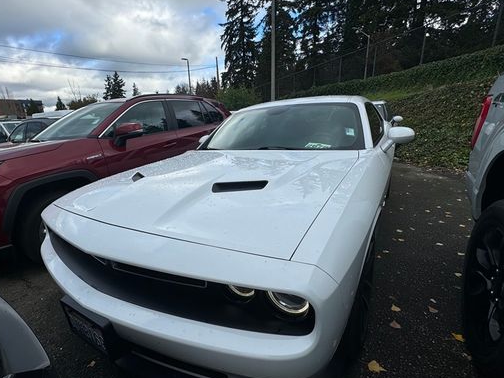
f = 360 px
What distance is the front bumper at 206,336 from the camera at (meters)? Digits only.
1.7
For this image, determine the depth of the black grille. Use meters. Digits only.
1.9
